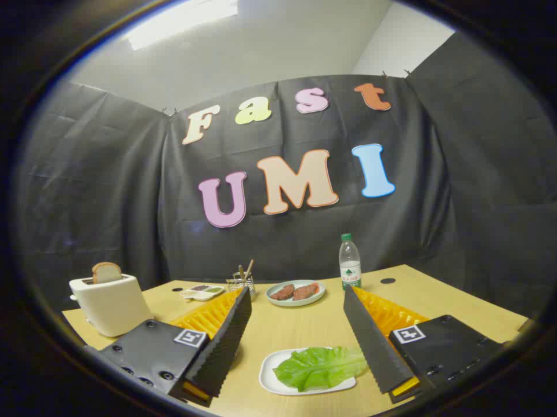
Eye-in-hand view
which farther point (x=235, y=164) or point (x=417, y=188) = point (x=235, y=164)
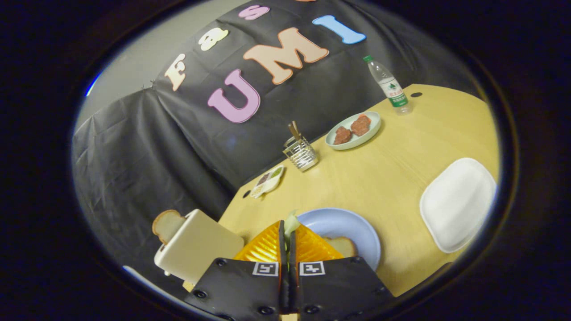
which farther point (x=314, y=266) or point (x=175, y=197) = point (x=175, y=197)
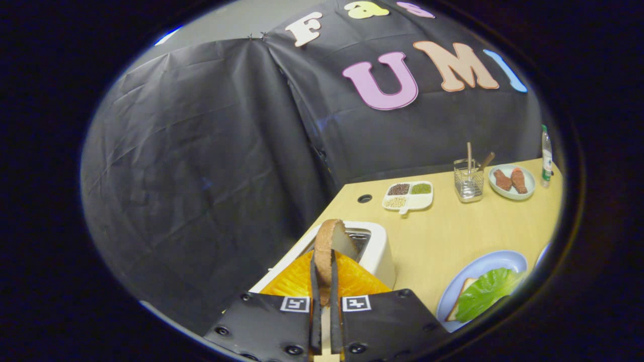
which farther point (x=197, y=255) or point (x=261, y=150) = point (x=261, y=150)
